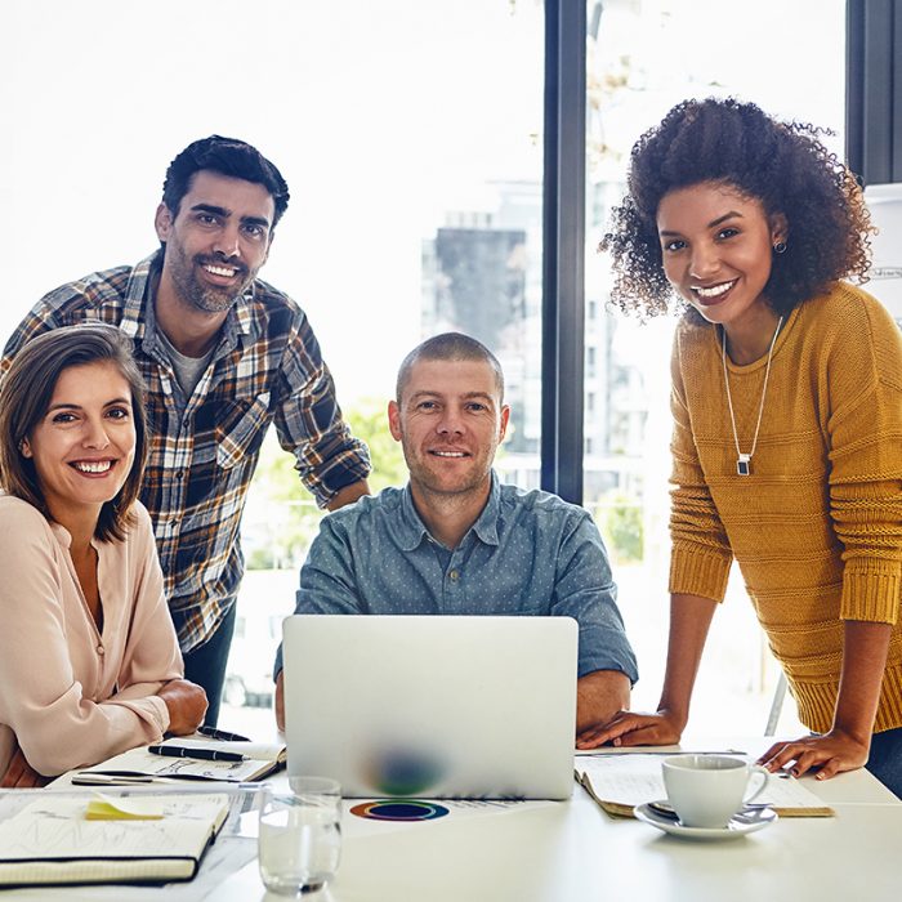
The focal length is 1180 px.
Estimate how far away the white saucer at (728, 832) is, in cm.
121.1
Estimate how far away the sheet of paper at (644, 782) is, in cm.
138.9
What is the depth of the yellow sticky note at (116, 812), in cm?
118.4
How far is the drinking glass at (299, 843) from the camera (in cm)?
104.5
